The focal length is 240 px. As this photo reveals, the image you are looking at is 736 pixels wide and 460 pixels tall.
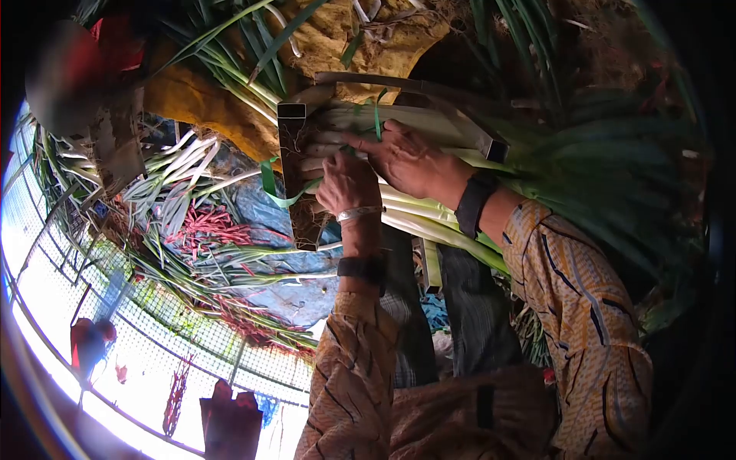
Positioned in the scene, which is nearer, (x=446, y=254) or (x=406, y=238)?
(x=446, y=254)

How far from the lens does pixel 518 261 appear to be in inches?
6.63

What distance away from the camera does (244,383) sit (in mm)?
1286

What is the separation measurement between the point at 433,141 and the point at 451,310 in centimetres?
39.5

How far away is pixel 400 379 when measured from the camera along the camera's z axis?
385 mm

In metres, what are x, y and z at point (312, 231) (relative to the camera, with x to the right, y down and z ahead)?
(-0.093, 0.014, 0.429)

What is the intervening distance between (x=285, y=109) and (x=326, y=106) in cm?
10.2

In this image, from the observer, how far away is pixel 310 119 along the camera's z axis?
12.24 inches

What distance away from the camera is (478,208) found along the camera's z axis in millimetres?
199

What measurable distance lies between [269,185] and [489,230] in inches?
12.57

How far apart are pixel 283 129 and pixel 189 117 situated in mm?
530

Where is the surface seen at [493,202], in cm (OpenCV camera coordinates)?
(12.0, -2.0, 19.3)

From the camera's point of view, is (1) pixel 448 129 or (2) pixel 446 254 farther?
(2) pixel 446 254

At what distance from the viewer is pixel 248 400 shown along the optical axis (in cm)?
114.1

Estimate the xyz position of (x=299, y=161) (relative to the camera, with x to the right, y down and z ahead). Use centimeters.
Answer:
(-10.0, -9.8, 35.0)

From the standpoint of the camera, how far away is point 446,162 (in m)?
0.24

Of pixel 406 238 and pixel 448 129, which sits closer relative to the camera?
pixel 448 129

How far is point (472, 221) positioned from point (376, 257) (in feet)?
0.40

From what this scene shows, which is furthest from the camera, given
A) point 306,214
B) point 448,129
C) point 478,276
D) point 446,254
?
point 446,254

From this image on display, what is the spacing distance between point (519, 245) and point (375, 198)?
0.19 meters

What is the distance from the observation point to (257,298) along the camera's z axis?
1.25m

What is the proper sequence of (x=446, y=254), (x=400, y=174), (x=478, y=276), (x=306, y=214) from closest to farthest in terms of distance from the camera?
(x=400, y=174) → (x=306, y=214) → (x=478, y=276) → (x=446, y=254)

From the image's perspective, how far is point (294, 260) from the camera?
0.99 metres
